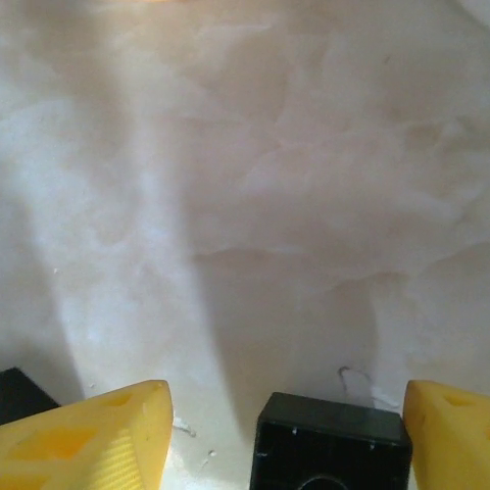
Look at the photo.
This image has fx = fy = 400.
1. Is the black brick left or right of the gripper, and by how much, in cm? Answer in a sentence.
In the left-right direction, the black brick is displaced from the claw by 0.9 cm right.
